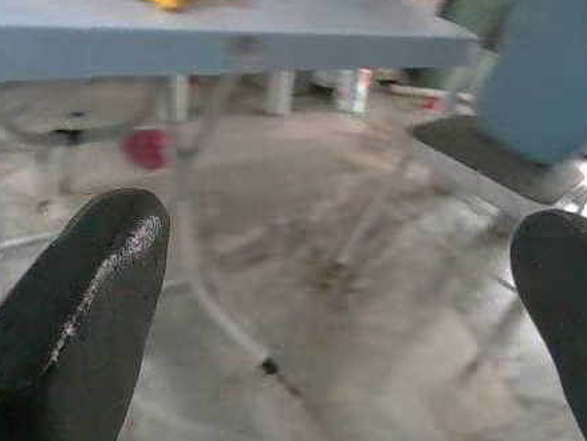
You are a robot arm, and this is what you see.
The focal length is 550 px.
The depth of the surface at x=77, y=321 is 6.6 centimeters.
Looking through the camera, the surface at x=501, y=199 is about 104.3 centimeters away.
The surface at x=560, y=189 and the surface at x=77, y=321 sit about 116.5 centimeters from each other.
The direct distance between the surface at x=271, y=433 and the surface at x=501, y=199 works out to 60.6 centimeters.
